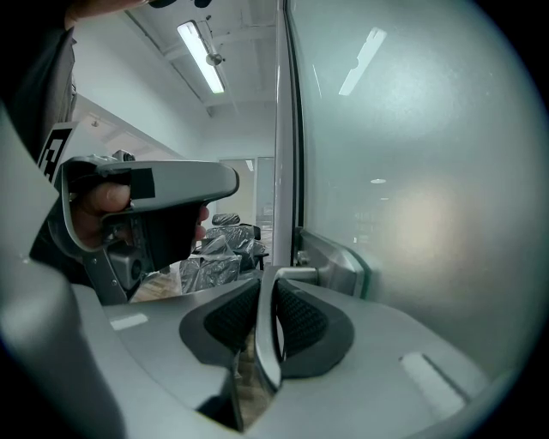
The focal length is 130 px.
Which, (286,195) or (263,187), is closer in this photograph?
(286,195)

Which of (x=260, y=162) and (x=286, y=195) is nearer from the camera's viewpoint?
(x=286, y=195)

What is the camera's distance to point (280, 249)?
0.266 metres

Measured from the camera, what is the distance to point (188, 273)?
3.509ft

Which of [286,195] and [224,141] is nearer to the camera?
[286,195]

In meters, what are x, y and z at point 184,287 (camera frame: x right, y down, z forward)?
(-0.826, 0.654, 1.004)

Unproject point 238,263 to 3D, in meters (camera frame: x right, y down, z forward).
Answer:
(-0.308, 0.417, 1.143)

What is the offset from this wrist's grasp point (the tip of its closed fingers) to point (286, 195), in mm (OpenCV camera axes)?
(37, -101, 150)

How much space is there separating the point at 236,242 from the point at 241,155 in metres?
2.472

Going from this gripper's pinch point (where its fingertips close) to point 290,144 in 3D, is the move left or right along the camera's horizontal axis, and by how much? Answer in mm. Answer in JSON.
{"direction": "right", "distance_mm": 46}

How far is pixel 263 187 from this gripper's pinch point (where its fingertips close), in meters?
3.207

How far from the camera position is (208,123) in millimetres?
2939

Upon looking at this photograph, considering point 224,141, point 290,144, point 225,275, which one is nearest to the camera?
point 290,144

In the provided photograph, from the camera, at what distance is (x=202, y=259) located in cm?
114.0

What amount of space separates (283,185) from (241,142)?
137.55 inches

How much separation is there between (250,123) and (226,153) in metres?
1.037

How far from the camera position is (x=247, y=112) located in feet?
9.546

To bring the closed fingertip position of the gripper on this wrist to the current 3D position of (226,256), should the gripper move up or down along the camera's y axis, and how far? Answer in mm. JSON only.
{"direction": "down", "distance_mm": 306}

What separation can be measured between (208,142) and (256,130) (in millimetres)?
1348

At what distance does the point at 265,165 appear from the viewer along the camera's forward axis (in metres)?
3.129

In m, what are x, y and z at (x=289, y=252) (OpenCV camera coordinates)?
(0.036, 0.071, 0.265)

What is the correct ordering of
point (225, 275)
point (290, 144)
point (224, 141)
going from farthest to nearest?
point (224, 141)
point (225, 275)
point (290, 144)

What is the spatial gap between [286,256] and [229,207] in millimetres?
3252

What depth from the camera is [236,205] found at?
129.27 inches

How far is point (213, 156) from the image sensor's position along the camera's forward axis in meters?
3.091

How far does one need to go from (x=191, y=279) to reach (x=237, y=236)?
74.5 centimetres

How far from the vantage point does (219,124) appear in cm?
295.8
